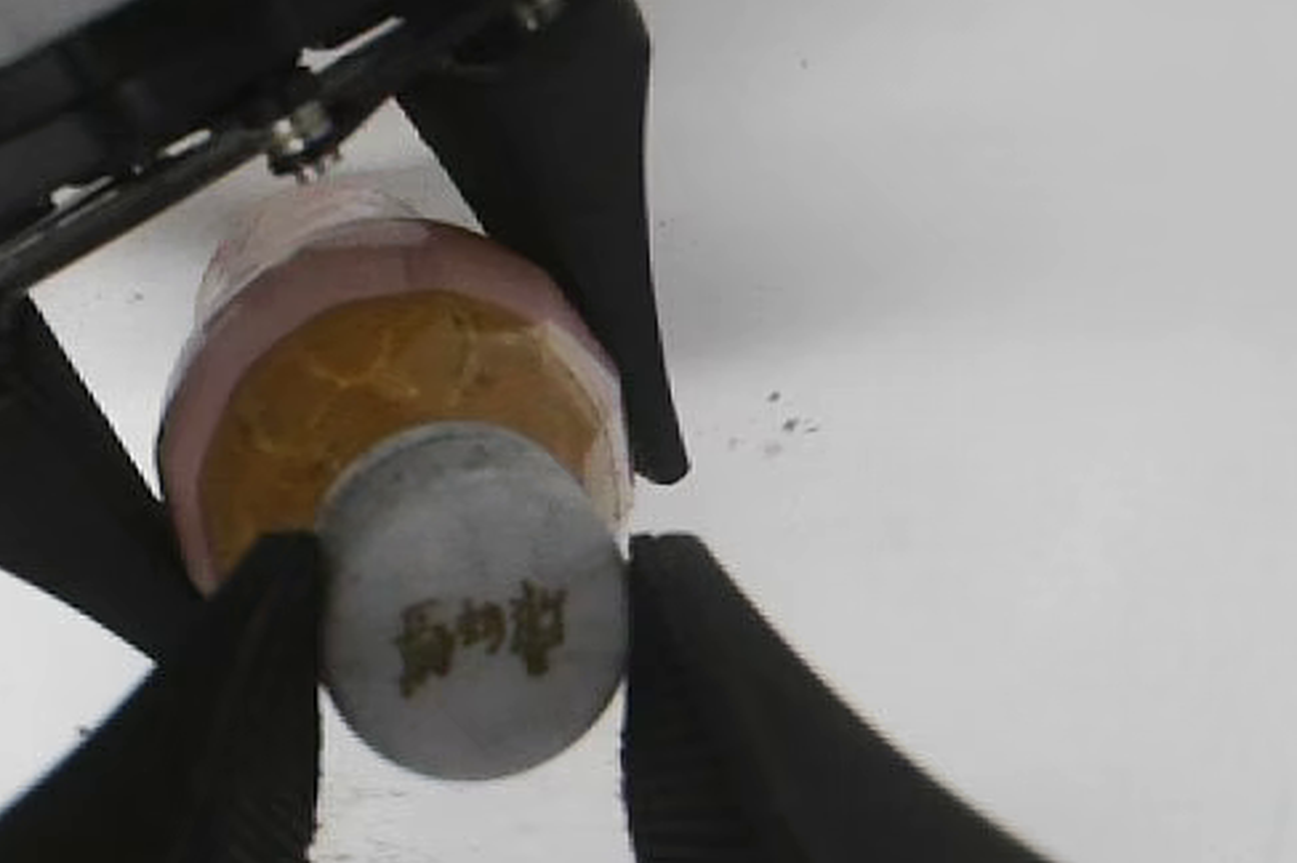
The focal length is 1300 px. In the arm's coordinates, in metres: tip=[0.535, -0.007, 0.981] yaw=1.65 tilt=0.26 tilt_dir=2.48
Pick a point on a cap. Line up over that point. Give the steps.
Cap: pixel (478, 635)
Where the gripper would land: (479, 634)
Gap right in the picture ≈ -0.002 m
Gap up in the picture ≈ 0.004 m
Picture right, in the arm's axes = (cos(yaw), sin(yaw)) = (cos(1.65), sin(1.65)) = (-0.079, 0.997)
Picture up, in the arm's axes = (-sin(yaw), cos(yaw)) = (-0.997, -0.079)
Move = gap right × picture right + gap up × picture up = -0.002 × (-0.079, 0.997) + 0.004 × (-0.997, -0.079) = (-0.004, -0.002) m
Goal = tip + move = (0.535, -0.007) + (-0.004, -0.002) = (0.531, -0.009) m
Distance to move = √((-0.004)² + (-0.002)²) = 0.004 m
Lined up already (within 0.02 m)? 0.004 < 0.02, so yes
